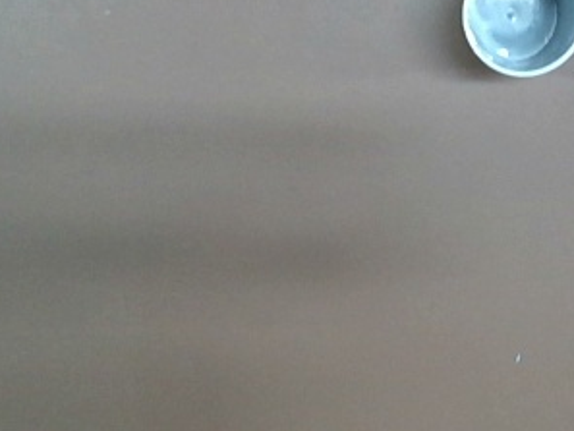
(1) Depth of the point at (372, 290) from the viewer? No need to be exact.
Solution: 639 millimetres.
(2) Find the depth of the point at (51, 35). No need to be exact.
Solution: 637 millimetres.
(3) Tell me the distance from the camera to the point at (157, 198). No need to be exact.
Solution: 655 millimetres.
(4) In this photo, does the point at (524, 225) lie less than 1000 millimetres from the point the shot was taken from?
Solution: Yes.
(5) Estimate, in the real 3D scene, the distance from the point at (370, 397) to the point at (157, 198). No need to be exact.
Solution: 251 millimetres.
